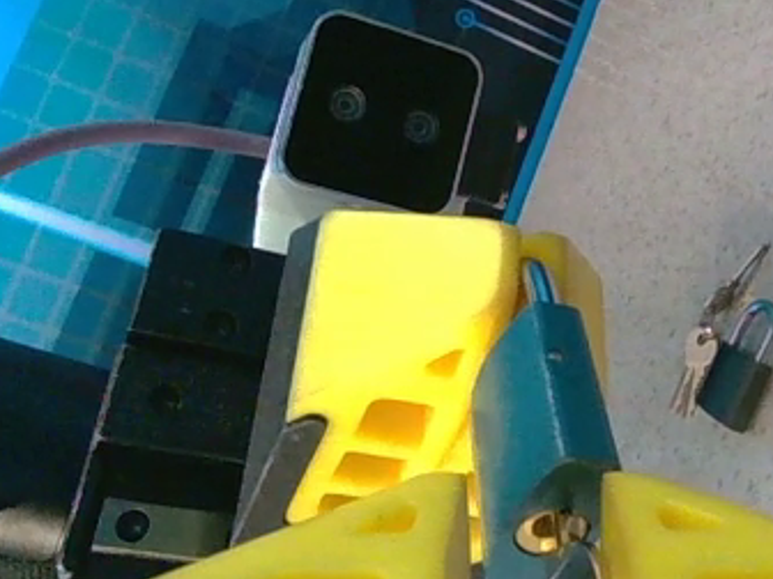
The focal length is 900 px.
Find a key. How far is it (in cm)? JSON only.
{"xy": [698, 348], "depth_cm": 39.7}
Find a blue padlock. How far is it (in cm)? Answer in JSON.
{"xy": [546, 451], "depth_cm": 9.5}
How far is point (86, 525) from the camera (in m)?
0.163
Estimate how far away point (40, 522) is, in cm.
21.4
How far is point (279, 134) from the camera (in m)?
0.211
